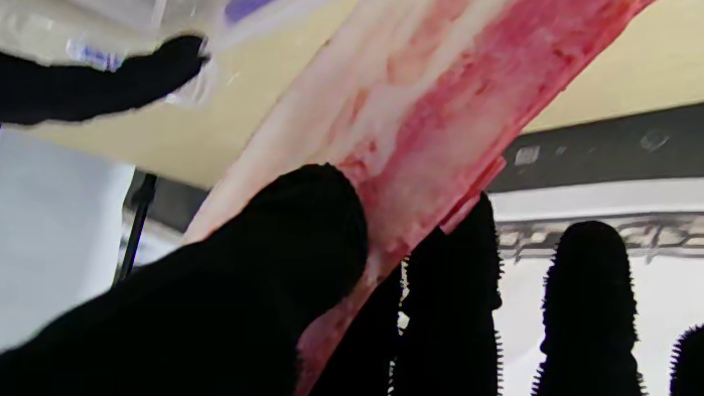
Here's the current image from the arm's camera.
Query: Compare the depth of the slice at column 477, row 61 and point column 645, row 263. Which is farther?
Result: point column 645, row 263
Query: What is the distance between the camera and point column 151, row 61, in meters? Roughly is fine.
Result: 0.36 meters
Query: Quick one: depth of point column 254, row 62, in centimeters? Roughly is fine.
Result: 51 centimeters
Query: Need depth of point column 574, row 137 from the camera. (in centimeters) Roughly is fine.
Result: 56 centimeters
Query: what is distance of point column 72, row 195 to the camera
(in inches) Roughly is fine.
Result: 53 inches
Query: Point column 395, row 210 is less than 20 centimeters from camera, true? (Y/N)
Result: Y
